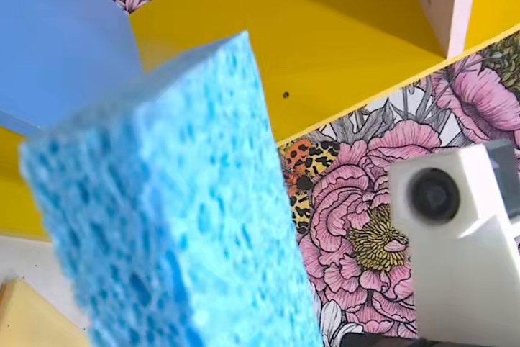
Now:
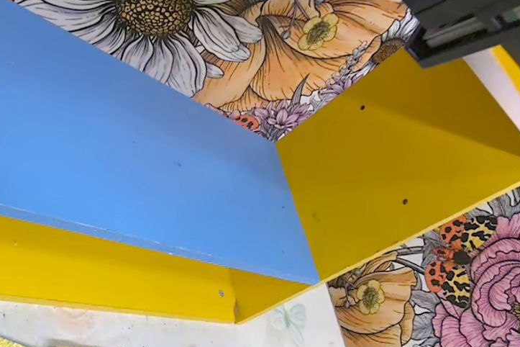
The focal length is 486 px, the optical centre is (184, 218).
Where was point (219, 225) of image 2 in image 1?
[54, 90]
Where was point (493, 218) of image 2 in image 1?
[336, 144]
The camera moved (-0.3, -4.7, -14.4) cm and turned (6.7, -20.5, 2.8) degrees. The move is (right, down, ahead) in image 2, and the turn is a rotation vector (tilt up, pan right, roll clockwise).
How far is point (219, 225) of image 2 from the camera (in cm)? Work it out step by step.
In image 1: (54, 90)
Lens distortion: small, but non-square pixels can throw off triangulation
Depth ≈ 49.4 cm
